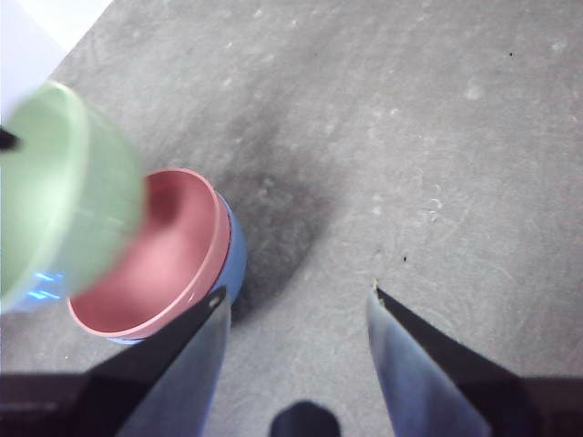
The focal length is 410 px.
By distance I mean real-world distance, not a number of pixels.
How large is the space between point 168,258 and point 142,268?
0.025m

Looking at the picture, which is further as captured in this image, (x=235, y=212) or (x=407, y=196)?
(x=235, y=212)

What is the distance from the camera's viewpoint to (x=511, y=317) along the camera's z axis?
0.291 m

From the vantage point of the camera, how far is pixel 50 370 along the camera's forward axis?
16.70 inches

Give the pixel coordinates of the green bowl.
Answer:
[64, 192]

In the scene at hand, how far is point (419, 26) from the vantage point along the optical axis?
0.470 metres

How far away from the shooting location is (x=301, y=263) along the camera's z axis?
375 mm

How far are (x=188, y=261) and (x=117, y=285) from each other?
0.211 ft

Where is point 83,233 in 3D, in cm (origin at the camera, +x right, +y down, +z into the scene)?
(-12.8, 1.0, 24.5)

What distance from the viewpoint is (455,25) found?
1.476ft

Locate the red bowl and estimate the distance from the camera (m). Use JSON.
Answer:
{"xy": [156, 265], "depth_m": 0.387}

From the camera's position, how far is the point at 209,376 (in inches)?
4.20

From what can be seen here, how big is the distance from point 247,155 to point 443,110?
0.214m

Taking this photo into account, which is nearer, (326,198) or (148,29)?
(326,198)

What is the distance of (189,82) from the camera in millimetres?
589

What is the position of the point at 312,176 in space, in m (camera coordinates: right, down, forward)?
(0.015, -0.042, 0.421)

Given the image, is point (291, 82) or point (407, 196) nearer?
point (407, 196)

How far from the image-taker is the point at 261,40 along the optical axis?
574mm

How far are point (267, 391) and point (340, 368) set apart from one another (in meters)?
0.063
